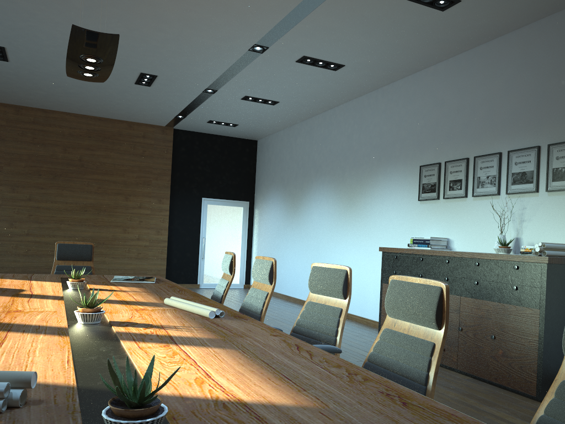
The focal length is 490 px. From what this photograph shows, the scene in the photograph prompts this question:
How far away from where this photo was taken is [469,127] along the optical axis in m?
5.96

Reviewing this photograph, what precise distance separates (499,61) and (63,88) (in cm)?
701

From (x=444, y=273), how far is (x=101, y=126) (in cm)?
828

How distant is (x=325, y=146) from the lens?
30.0ft

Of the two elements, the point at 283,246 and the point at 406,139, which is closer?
the point at 406,139

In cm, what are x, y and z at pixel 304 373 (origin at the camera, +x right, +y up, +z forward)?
(8, -49, 172)

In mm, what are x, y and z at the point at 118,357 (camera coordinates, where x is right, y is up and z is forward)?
(-613, -458, 1824)

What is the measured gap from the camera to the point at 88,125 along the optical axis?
10482 mm

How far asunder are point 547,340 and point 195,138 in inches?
361

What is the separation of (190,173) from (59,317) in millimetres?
9244

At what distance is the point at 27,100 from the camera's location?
9534mm

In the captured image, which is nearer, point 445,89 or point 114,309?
point 114,309

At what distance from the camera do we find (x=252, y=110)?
9373 millimetres

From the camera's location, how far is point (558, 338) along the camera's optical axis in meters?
4.20

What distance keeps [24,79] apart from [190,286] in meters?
5.52

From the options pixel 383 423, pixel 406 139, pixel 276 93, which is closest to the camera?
pixel 383 423

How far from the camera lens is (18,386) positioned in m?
1.28

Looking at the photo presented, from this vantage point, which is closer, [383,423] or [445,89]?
[383,423]

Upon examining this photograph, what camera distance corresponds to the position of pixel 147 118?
10549 mm

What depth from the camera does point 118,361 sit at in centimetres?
176

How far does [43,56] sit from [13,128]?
3.56m

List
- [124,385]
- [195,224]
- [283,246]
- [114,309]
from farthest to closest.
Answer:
[195,224]
[283,246]
[114,309]
[124,385]

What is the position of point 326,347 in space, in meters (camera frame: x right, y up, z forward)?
(0.25, -0.63, 2.72)
